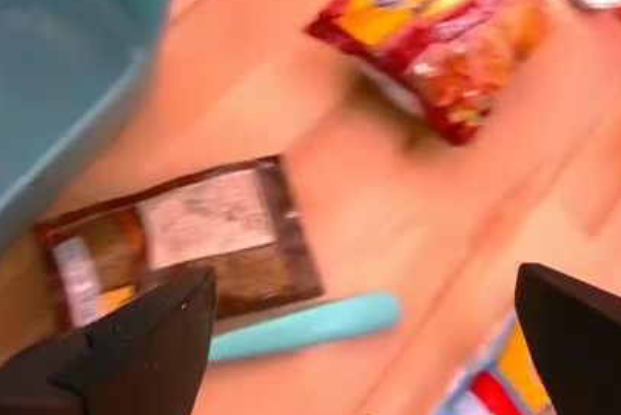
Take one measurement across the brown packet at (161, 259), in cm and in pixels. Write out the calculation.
Real size ≈ 11.9 cm
Opposite edges: (51, 289), (299, 222)
Size in the image = sqrt((299 - 51)^2 + (289 - 222)^2) = 257 px
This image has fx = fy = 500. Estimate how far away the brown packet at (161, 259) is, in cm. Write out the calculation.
Depth = focal length * real size / size in the image = 500 * 11.9 / 257 = 23.2 cm
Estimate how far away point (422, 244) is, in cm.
28.2
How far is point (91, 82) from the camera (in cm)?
25.1
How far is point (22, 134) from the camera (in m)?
0.238
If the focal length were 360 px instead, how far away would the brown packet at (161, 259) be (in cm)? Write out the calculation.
Depth = focal length * real size / size in the image = 360 * 11.9 / 257 = 16.7 cm
